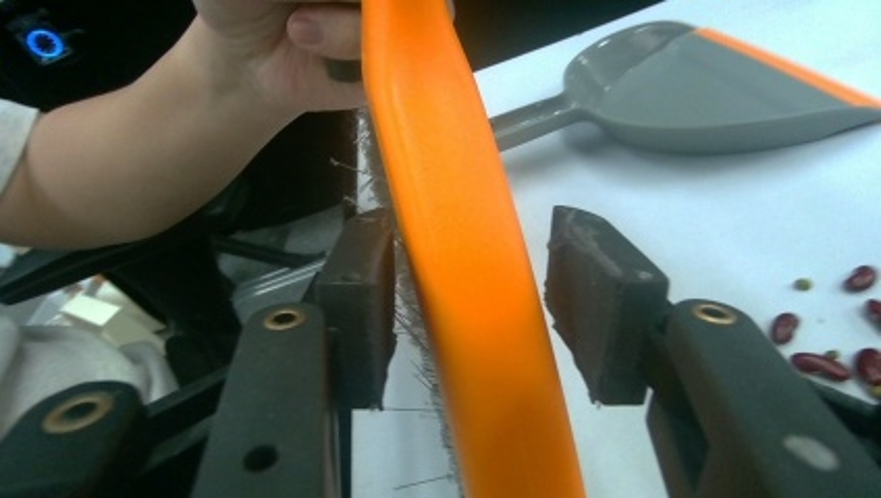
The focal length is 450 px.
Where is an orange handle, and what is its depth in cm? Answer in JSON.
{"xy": [447, 181], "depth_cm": 8.7}
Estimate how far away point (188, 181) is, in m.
0.284
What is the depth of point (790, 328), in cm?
18.4
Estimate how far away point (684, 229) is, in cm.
24.1
